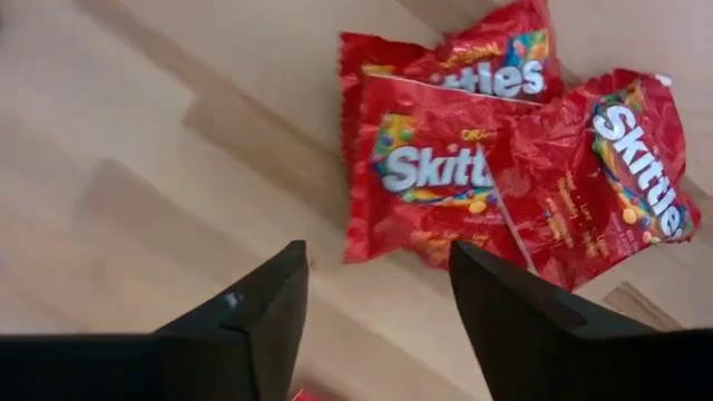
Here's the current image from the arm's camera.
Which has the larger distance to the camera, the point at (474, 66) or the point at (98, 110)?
The point at (98, 110)
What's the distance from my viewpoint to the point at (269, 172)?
Around 149 millimetres
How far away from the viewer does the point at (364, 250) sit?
Around 135 millimetres
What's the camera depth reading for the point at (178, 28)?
Around 134 millimetres
